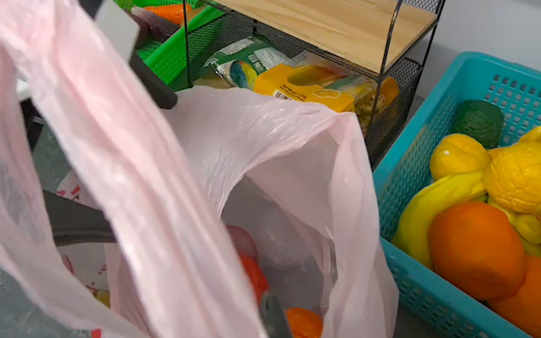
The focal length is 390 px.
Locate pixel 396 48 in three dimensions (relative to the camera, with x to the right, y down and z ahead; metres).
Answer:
(0.133, -0.122, 0.405)

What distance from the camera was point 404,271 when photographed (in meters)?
0.325

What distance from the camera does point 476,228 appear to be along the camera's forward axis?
351 millimetres

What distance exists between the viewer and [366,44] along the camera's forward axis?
407 mm

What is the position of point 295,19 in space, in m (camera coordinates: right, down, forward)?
(0.029, -0.165, 0.435)

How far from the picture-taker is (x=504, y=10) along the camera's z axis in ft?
1.697

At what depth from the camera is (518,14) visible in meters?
0.509

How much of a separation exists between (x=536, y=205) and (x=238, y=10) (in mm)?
353

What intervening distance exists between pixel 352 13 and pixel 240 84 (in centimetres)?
18.1

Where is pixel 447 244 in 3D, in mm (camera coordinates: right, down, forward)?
(151, 57, 358)

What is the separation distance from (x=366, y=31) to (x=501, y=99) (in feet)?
0.768

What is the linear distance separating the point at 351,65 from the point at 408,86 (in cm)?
14.2

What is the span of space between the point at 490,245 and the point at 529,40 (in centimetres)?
32.7

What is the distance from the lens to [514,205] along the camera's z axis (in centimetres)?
39.8

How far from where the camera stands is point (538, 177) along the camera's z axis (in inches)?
14.80

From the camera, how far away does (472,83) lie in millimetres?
532

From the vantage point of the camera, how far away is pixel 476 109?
50.7cm
